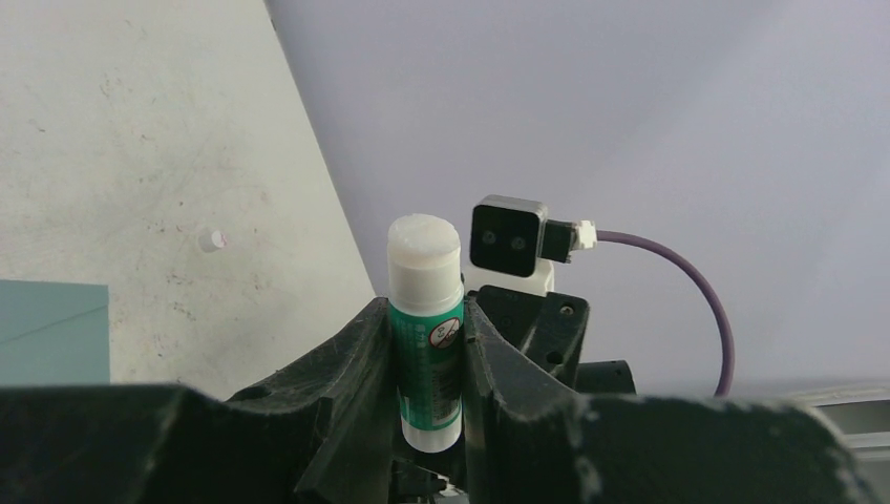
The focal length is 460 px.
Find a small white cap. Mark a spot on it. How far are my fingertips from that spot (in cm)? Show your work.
Where the fingertips would meet: at (426, 309), depth ≈ 14.9 cm
Small white cap: at (424, 240), depth ≈ 11.1 cm
Forward = object depth - fingertip depth = 11.1 - 14.9 = -3.8 cm
Right of the fingertips ≈ 0.1 cm
Down from the fingertips ≈ -2.1 cm
Distance = √(forward² + right² + down²) = √((-3.8)² + 0.1² + (-2.1)²) = 4.3 cm
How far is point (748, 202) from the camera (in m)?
0.716
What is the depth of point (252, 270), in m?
0.560
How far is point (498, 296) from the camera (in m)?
0.253
